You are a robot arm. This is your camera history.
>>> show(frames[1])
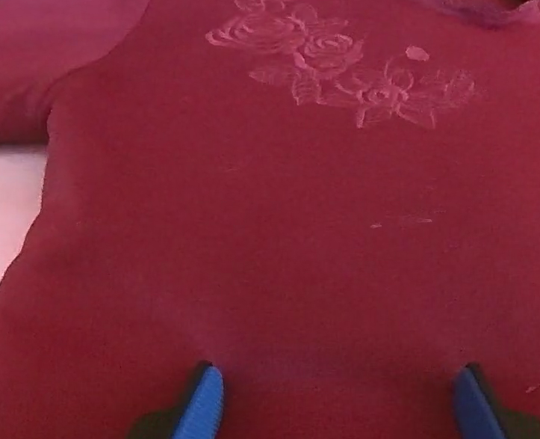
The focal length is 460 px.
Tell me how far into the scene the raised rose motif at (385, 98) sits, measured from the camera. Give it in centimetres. approx. 17.1 cm
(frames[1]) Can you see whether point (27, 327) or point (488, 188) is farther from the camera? point (488, 188)
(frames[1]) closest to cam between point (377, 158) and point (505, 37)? point (377, 158)
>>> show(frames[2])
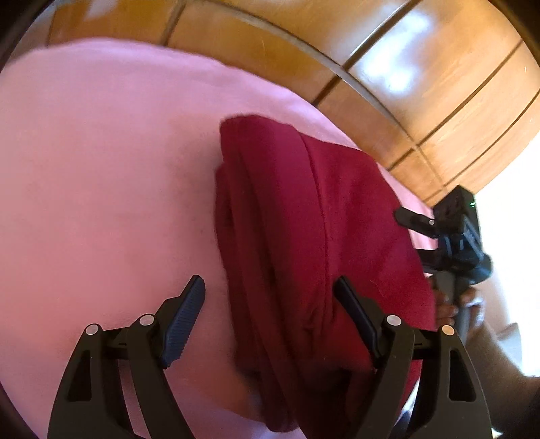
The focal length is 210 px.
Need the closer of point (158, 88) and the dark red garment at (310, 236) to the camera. the dark red garment at (310, 236)
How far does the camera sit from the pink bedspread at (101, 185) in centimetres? approx. 10.8 cm
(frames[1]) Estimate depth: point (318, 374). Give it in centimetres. approx. 11.1 cm
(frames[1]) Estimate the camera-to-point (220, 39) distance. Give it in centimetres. approx. 18.9 cm
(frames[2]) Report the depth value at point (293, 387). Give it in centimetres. approx. 7.9 cm
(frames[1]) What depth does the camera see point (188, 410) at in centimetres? approx. 8.8 cm
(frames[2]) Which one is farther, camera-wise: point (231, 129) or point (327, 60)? point (327, 60)
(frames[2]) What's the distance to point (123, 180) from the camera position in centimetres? approx. 11.9 cm
